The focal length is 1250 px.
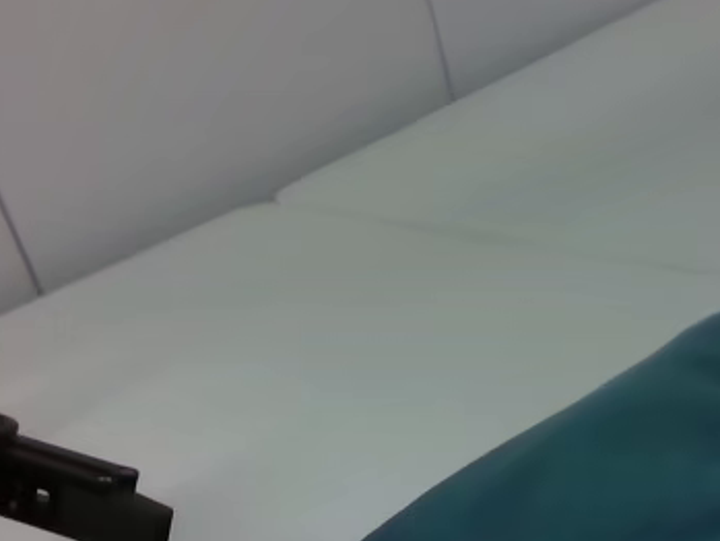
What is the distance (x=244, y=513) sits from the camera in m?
0.524

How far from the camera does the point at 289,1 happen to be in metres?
1.008

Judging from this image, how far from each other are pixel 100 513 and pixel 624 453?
6.62 inches

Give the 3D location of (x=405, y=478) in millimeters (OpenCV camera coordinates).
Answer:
(18, 85, 508)

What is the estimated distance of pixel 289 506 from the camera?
0.517m

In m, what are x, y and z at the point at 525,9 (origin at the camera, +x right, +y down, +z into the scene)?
(0.147, -0.231, 1.123)

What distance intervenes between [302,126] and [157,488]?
0.514 meters

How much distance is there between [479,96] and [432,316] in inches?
17.28

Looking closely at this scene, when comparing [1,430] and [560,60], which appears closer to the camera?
[1,430]

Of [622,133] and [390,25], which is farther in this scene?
[390,25]

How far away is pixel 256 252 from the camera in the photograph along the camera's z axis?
852mm

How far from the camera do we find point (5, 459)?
0.404 m

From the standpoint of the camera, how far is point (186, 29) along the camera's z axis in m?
0.970

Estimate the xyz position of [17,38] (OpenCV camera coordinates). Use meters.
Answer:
(-0.237, -0.160, 0.909)

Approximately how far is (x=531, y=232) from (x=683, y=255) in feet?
0.400

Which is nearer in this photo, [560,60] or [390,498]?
[390,498]

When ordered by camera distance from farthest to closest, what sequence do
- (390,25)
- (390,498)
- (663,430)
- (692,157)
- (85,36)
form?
1. (390,25)
2. (85,36)
3. (692,157)
4. (390,498)
5. (663,430)

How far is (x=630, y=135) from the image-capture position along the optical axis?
0.841 metres

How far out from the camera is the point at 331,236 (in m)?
0.836

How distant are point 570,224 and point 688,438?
34.3 centimetres

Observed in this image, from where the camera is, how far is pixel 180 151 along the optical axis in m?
0.985

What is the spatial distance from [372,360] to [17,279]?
0.403 m

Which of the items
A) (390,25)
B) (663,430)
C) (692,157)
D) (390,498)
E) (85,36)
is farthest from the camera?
(390,25)
